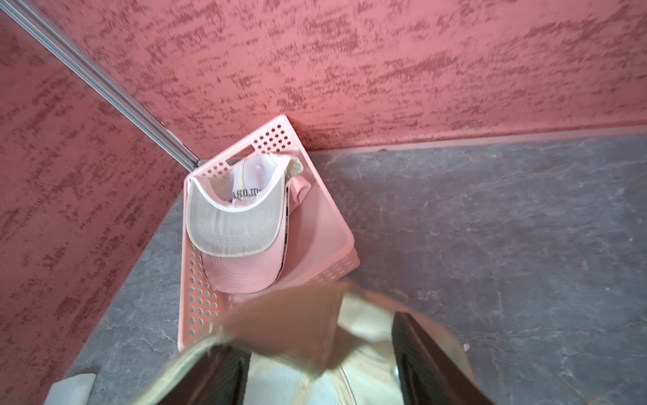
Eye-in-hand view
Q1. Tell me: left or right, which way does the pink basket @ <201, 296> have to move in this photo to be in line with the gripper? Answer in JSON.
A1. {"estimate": "right"}

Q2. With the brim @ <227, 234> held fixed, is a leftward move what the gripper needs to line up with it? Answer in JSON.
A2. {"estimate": true}

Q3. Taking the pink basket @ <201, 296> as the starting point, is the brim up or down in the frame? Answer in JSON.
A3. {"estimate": "up"}

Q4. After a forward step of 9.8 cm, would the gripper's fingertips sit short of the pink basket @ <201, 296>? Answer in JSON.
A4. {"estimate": true}

